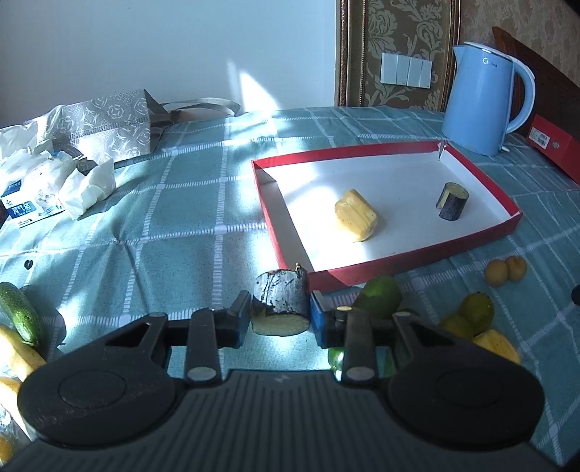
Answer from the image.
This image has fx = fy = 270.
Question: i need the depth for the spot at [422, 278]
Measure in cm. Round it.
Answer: About 23 centimeters

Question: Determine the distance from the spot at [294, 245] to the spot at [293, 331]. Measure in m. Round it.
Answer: About 0.13 meters

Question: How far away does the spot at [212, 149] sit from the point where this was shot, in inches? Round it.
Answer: About 17 inches

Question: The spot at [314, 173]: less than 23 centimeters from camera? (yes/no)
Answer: No

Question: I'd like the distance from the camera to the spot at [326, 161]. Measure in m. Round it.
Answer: About 0.35 meters

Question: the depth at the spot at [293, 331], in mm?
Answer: About 133 millimeters

